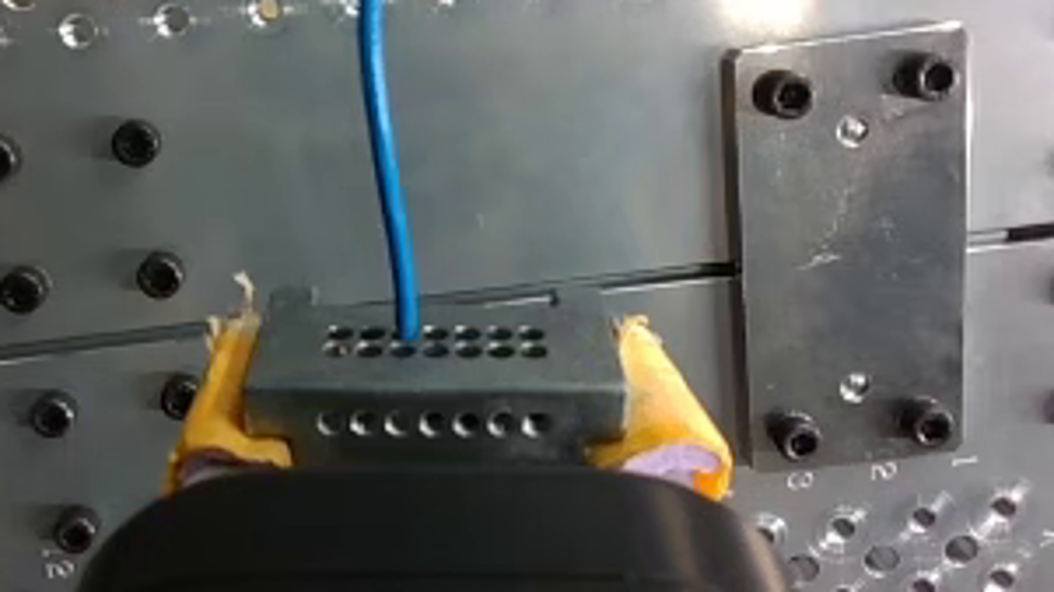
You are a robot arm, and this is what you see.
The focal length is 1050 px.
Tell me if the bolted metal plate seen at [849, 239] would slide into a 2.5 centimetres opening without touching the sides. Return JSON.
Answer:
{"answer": false}
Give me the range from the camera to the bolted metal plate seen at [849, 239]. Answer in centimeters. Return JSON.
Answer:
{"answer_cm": 23.6}
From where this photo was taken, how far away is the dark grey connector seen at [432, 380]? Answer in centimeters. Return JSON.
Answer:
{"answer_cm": 10.9}
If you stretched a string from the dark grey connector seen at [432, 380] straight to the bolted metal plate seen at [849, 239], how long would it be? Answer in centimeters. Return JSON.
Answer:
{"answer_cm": 15.9}
